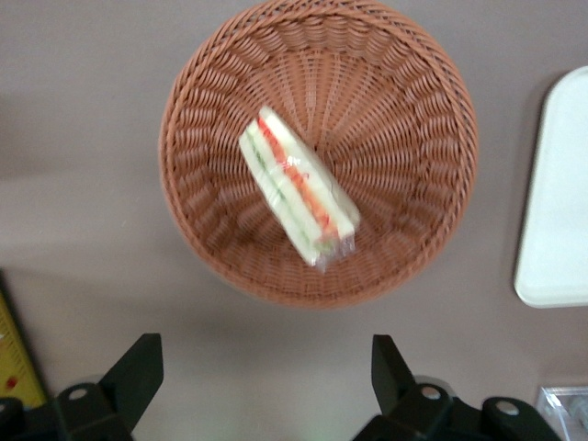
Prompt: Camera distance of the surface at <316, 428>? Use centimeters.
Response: Looks like 52.8 cm.

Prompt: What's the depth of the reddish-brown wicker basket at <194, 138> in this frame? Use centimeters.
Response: Looks like 34.3 cm.

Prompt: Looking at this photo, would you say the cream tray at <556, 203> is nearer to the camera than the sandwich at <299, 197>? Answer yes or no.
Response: no

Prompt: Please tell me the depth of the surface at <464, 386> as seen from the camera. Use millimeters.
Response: I'd say 491 mm.

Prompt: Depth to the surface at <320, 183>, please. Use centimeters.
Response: Estimated at 28.8 cm.

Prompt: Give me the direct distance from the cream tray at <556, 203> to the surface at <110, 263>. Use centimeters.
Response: 51.9 cm

